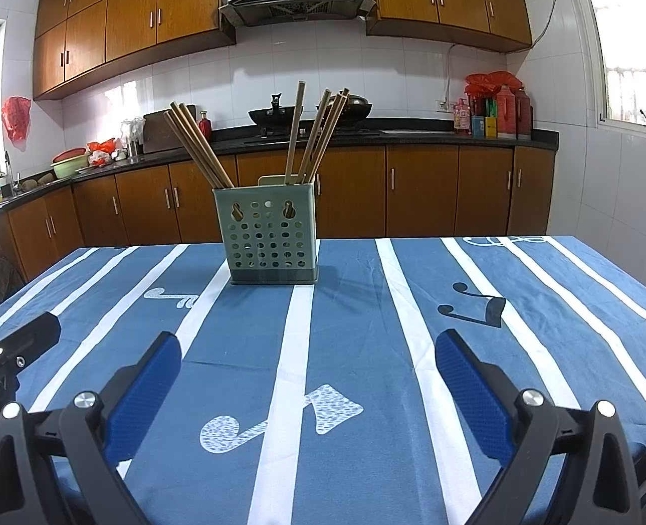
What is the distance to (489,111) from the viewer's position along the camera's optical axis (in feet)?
5.62

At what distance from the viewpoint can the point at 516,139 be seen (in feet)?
5.11

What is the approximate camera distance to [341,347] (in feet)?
1.01

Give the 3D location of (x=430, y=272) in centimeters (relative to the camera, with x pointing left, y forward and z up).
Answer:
(-16.5, 45.1, -1.6)

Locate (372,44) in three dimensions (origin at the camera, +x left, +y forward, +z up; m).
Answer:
(-0.348, 1.671, 1.452)

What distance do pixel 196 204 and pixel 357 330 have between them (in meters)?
1.43

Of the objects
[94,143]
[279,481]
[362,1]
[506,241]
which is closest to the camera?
[279,481]

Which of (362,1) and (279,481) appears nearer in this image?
(279,481)

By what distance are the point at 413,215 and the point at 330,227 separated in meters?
0.46

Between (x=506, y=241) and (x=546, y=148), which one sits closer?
(x=506, y=241)

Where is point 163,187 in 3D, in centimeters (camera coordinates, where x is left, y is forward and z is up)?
(85.8, 146.9, 40.1)

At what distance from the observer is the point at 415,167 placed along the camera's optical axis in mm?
1494

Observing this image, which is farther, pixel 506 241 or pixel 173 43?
pixel 173 43

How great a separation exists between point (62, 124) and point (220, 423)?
2862mm

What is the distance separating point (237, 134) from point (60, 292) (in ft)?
5.70

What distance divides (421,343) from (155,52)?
2.12 metres

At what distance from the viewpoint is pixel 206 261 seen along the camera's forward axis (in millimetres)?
514

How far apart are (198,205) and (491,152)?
64.45 inches

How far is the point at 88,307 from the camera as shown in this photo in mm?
370

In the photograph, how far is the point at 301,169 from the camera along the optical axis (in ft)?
1.16

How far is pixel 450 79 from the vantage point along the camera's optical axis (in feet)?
5.80

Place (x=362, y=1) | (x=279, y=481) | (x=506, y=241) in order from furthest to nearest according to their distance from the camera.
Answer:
1. (x=362, y=1)
2. (x=506, y=241)
3. (x=279, y=481)

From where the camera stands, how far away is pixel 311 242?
0.41 m
